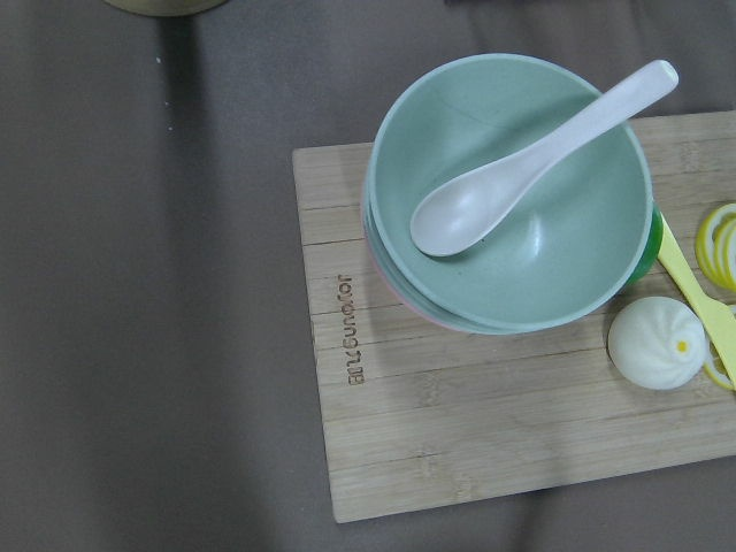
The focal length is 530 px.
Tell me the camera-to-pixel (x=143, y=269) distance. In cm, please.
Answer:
34.0 cm
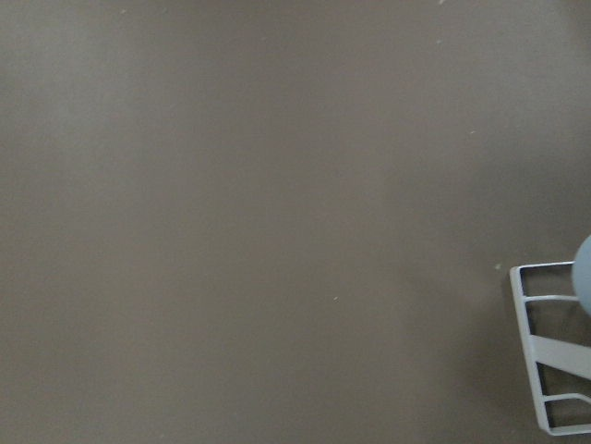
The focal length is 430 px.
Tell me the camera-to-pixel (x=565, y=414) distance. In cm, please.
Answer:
34.0 cm
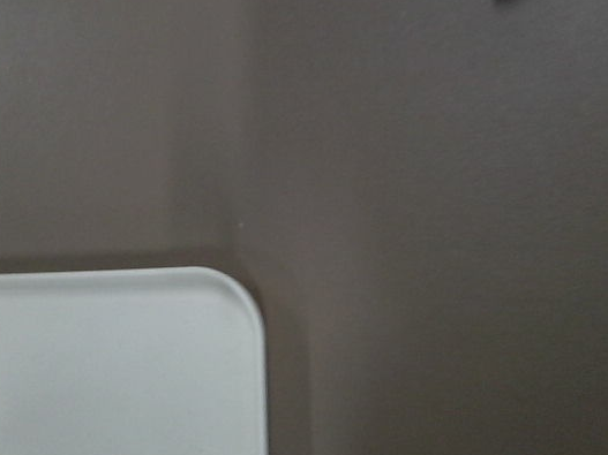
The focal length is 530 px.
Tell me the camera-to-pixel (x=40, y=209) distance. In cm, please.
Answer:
30.7 cm
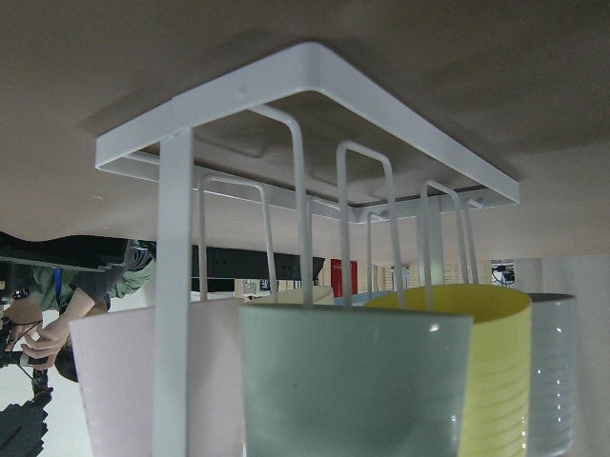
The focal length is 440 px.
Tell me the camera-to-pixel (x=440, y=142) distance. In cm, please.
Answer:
19.8 cm
